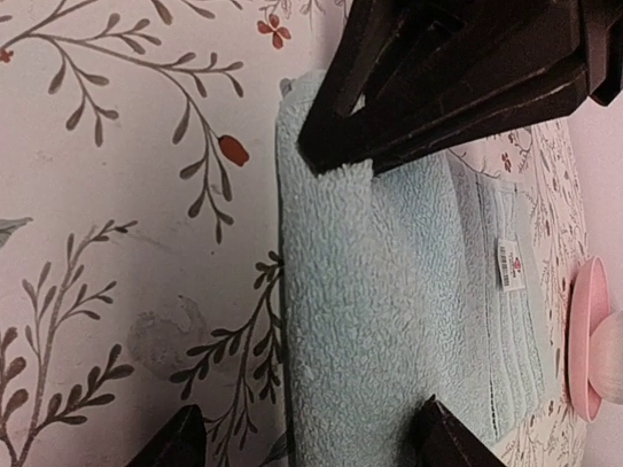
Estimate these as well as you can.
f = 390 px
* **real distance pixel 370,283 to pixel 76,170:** 3.4 inches
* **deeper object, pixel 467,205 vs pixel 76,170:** Pixel 467,205
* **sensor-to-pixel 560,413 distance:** 12.7 inches
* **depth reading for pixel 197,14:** 4.4 inches
